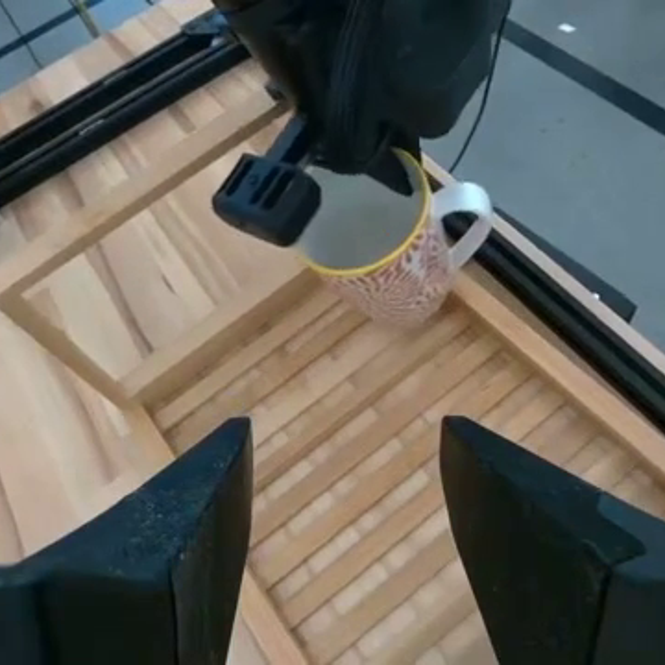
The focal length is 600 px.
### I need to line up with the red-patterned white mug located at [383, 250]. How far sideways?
38 mm to the right

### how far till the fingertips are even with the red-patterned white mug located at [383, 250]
233 mm

